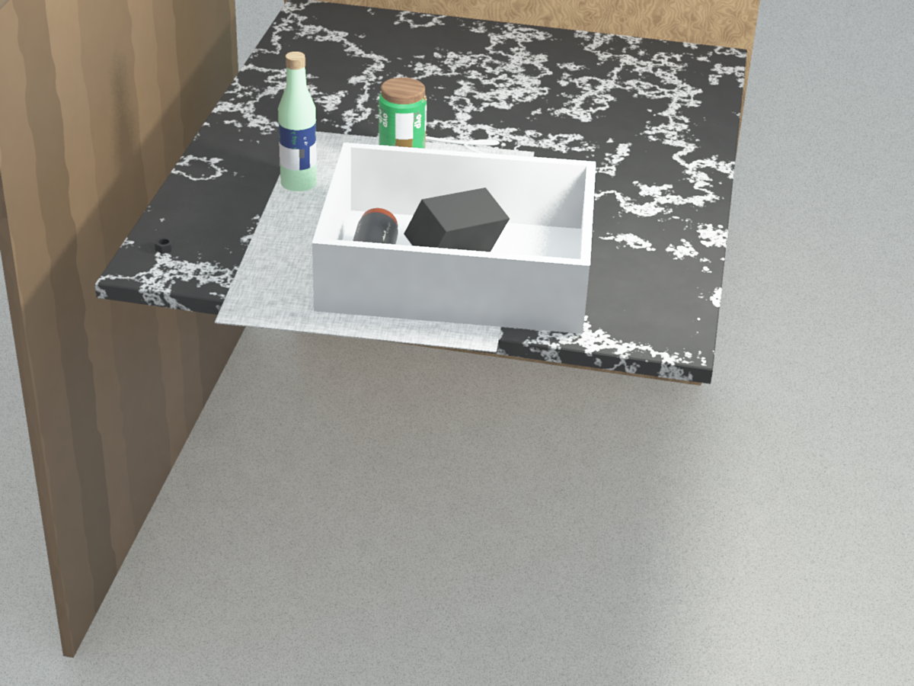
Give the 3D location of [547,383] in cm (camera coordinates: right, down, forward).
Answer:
(20.4, 9.0, 366.5)

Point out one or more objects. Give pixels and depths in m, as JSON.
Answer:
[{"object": "bottle", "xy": [297, 129], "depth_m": 2.621}, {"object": "jar", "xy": [402, 113], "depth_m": 2.682}]

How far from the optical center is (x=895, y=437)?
354.9 centimetres

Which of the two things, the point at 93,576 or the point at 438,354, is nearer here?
the point at 93,576

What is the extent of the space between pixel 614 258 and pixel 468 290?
30.9 cm

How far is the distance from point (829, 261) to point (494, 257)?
78.97 inches

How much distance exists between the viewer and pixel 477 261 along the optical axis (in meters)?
2.331

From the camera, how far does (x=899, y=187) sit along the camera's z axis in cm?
443.4

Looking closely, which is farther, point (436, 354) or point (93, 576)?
point (436, 354)

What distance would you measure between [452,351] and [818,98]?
1.718 metres

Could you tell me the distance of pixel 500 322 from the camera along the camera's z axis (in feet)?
7.835

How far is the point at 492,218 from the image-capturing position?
2.483 metres

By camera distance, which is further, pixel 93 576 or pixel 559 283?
pixel 93 576

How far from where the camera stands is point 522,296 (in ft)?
7.738

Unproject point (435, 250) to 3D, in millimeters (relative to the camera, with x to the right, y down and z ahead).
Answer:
(-31, -133, 2334)

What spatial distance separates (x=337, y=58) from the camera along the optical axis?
10.166 ft

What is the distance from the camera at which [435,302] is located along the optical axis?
237.9 cm

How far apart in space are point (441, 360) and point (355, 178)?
3.822ft
